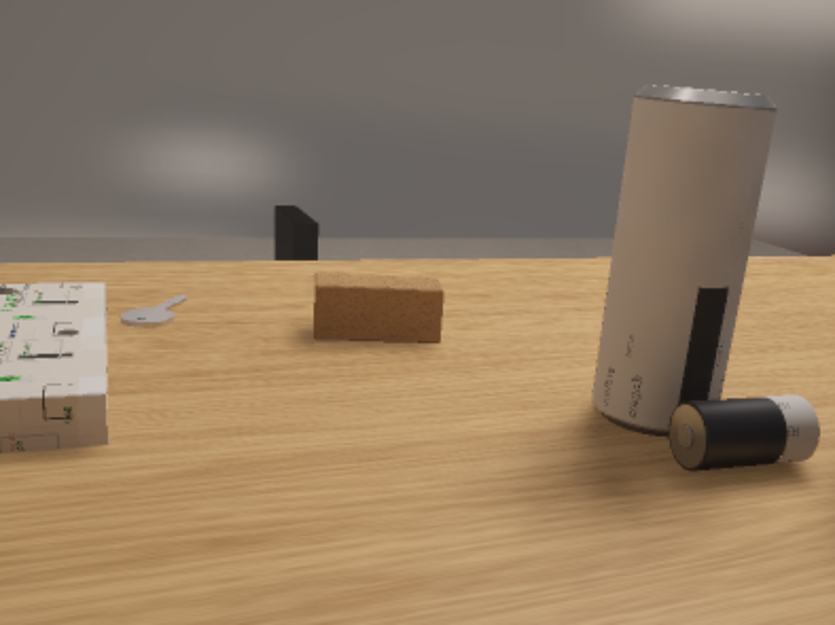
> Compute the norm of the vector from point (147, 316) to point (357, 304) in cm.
10.6 centimeters
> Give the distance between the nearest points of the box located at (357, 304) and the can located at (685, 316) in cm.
9.5 centimeters
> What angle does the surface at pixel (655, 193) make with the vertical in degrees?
0°
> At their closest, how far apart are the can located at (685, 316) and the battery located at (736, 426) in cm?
0.9 centimeters
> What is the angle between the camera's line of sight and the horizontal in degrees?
16°
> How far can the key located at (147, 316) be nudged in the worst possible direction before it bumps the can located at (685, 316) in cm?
21.5 centimeters
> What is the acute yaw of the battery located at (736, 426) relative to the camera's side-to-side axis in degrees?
16°
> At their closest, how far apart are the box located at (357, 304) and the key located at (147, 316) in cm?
7.0 centimeters
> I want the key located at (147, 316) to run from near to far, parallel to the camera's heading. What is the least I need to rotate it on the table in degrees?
9°
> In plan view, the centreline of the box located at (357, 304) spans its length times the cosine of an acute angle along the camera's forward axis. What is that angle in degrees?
83°
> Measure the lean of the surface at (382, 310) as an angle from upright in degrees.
0°
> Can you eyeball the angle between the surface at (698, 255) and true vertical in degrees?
0°
